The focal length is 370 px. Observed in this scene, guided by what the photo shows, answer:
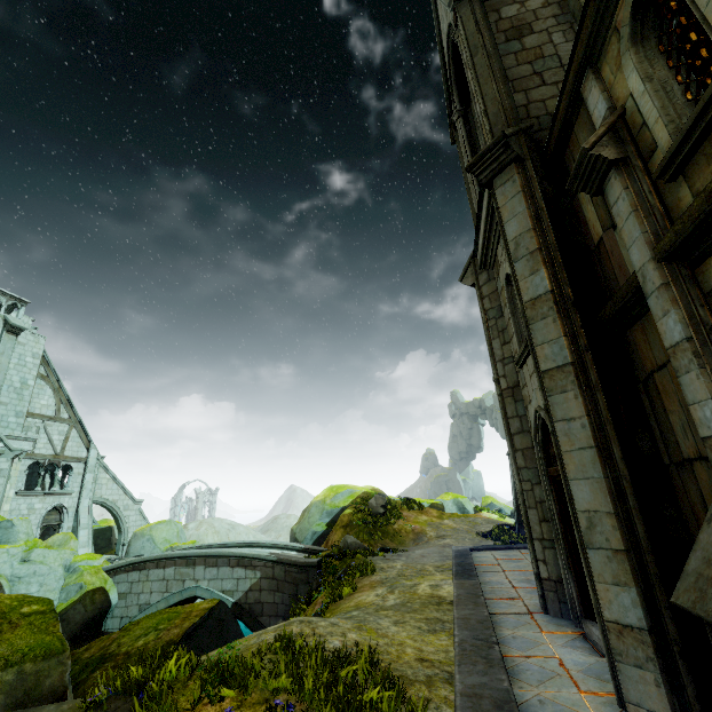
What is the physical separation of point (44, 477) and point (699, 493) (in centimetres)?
3499

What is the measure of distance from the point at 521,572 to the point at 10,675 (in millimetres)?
12023

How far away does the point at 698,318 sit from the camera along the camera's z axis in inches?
149

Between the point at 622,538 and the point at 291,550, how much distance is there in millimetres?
18383

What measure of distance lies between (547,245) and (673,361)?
276 cm

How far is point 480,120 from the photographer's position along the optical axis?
339 inches

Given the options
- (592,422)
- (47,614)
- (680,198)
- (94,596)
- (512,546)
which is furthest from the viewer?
(94,596)

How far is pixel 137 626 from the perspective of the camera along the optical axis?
8418 millimetres

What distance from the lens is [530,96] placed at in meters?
7.70

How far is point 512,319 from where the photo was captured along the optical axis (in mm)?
8551

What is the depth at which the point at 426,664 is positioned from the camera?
6057mm

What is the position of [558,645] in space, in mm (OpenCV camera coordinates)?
(3451, 4925, 6292)

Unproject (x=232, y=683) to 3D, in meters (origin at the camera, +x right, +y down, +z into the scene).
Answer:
(-1.63, 4.36, 4.92)

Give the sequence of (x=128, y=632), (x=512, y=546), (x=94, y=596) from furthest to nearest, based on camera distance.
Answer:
1. (x=94, y=596)
2. (x=512, y=546)
3. (x=128, y=632)

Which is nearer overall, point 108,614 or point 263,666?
point 263,666

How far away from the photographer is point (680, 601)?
137 inches

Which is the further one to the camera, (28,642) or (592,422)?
(28,642)

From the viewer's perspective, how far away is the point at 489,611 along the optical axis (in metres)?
8.09

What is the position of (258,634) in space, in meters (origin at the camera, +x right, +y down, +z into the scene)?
(-1.88, 5.36, 7.11)

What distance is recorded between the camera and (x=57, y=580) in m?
17.1

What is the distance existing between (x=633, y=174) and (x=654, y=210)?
61 cm

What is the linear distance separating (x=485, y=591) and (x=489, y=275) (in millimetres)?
8415

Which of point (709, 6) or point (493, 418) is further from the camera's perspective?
point (493, 418)
